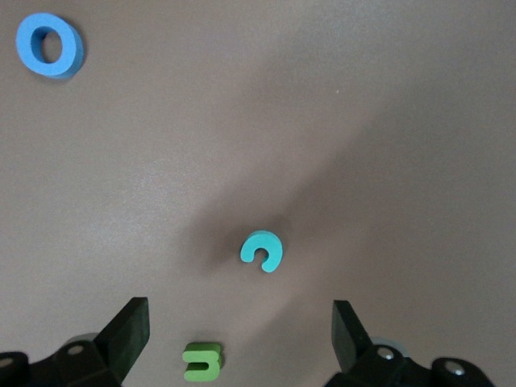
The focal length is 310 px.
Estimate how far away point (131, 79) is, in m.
0.177
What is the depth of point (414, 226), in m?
0.192
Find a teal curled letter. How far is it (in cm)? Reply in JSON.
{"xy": [263, 238], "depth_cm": 18.6}
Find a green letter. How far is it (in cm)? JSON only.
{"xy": [202, 362], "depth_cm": 21.1}
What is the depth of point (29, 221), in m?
0.192
